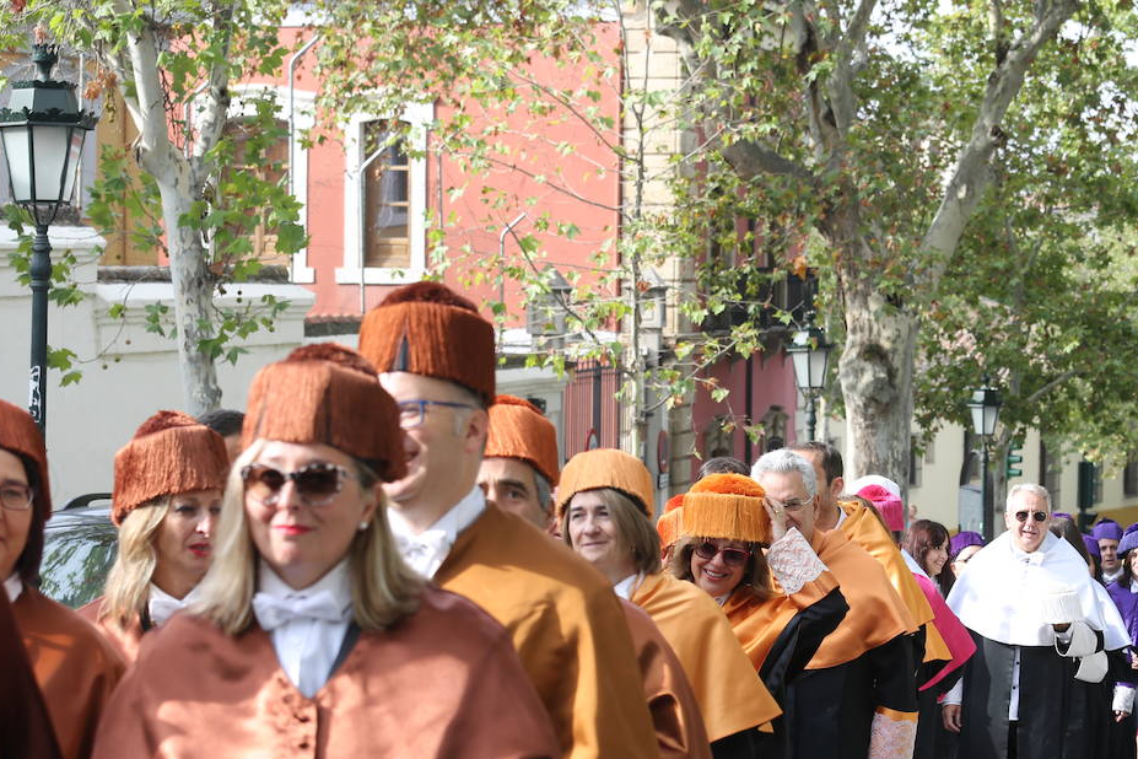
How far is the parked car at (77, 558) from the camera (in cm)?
842.2
